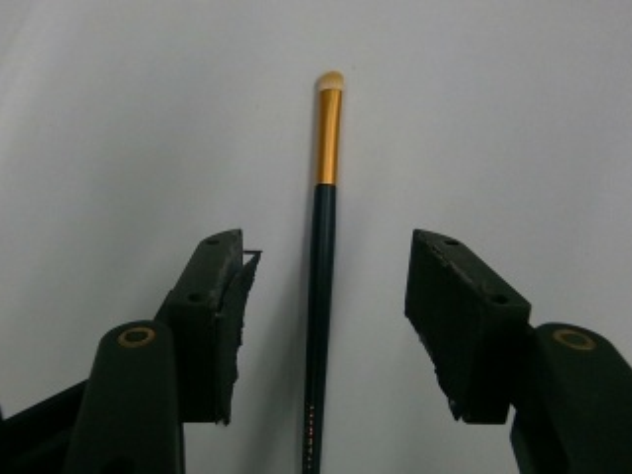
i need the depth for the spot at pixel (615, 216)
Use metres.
I'd say 0.165 m.
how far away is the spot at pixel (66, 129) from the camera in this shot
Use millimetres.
Somewhere near 145 mm.
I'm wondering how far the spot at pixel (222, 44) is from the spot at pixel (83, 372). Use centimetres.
12.4 cm
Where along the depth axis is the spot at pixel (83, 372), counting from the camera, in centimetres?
13.4 cm.
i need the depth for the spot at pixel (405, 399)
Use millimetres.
That's 145 mm.
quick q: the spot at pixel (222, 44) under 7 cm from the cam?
nope
